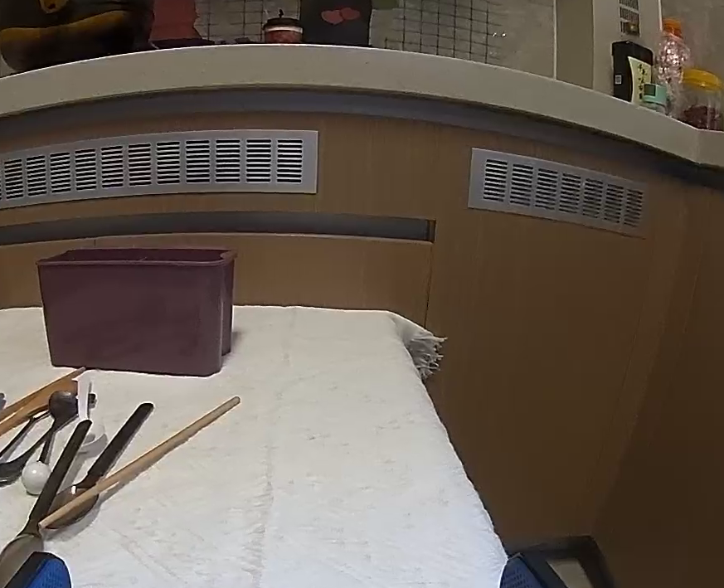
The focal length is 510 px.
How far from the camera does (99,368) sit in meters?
0.439

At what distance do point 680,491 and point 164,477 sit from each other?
73.3 centimetres

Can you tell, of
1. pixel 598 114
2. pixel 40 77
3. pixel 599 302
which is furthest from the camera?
pixel 599 302

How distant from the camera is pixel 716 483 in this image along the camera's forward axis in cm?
56.4

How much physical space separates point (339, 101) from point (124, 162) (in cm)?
27.6

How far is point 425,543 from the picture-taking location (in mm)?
263

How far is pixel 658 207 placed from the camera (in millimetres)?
675

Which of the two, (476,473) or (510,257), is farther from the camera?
(476,473)

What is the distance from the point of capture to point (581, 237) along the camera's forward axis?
67.7cm

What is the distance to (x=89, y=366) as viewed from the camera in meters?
0.437

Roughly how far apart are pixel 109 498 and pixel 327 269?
0.432 metres

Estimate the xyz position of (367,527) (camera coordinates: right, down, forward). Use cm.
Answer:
(0.6, 13.3, 27.2)

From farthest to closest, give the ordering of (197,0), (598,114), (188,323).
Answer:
(197,0), (598,114), (188,323)

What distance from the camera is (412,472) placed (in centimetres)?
33.0

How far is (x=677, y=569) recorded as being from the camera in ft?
1.947

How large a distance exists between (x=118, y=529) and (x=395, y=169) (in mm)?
515

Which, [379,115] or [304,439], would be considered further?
[379,115]

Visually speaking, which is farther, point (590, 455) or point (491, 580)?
point (590, 455)

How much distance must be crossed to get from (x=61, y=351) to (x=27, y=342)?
0.347ft

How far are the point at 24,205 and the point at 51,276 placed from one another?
263 mm

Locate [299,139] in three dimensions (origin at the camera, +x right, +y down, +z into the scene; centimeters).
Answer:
(-7.0, -19.2, 60.9)

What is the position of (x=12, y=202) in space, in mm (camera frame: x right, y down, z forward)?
(-465, -151, 577)

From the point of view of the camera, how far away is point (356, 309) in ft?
2.190
